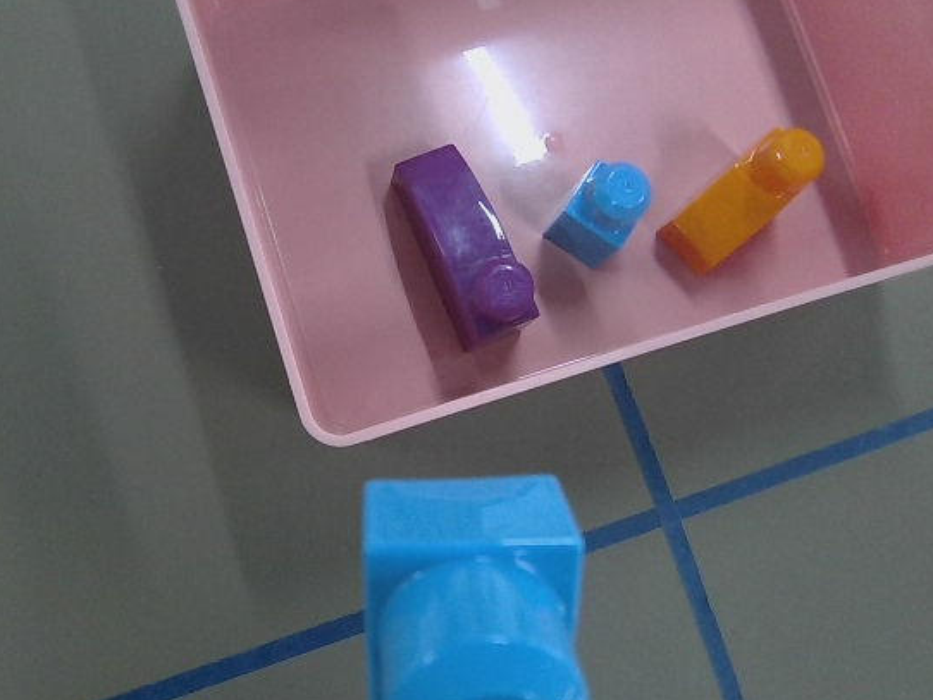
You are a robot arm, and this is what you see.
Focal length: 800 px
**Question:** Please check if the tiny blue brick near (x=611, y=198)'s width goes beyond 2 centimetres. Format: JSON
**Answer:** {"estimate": true}

